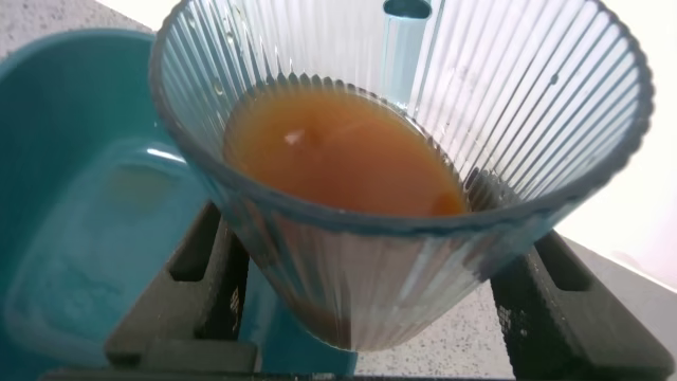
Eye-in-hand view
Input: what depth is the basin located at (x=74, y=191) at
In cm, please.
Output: 21.9 cm
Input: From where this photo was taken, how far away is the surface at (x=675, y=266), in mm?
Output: 548 mm
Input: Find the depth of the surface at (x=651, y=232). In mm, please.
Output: 479 mm
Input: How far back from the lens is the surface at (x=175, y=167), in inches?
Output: 10.2 in
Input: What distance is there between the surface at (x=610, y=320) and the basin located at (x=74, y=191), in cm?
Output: 27.1 cm
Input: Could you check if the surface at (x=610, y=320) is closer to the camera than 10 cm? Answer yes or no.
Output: yes
